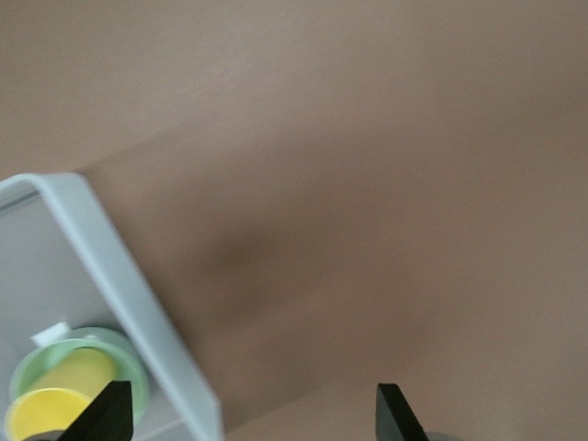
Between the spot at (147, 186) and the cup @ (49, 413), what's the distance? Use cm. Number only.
21.4
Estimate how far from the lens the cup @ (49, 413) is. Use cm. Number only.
33.1
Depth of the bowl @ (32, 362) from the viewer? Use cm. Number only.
36.4
